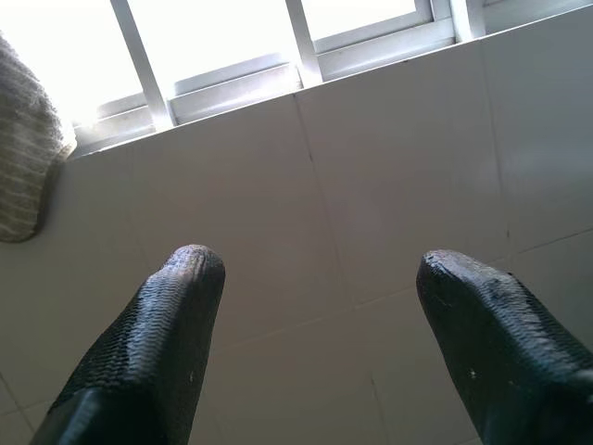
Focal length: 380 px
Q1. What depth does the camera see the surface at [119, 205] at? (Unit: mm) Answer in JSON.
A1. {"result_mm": 364}

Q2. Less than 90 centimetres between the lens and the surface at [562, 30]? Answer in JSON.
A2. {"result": true}

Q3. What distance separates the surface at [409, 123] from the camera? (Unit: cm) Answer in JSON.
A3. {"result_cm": 38}

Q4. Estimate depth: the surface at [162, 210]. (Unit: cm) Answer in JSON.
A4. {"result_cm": 37}

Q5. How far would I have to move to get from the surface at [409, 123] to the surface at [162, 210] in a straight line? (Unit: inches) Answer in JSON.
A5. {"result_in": 10}

